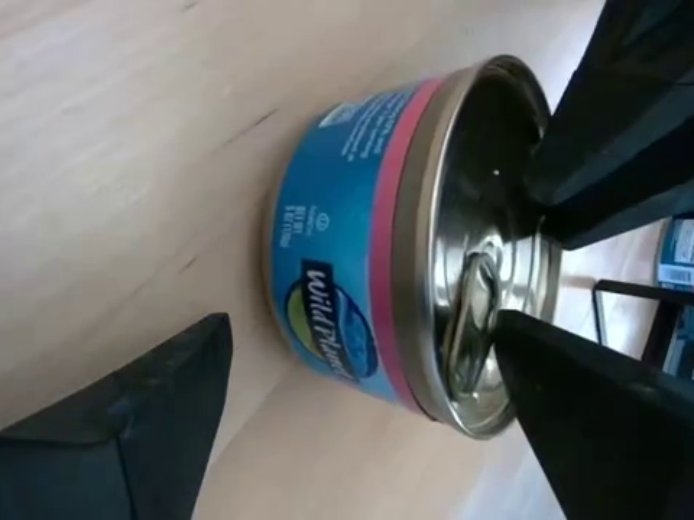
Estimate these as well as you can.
the point at [126, 195] compared to the point at [282, 306], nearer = The point at [126, 195]
foreground pick, the point at [49, 42] vs the point at [367, 458] = The point at [49, 42]
the point at [9, 419] camera depth = 7.7 cm
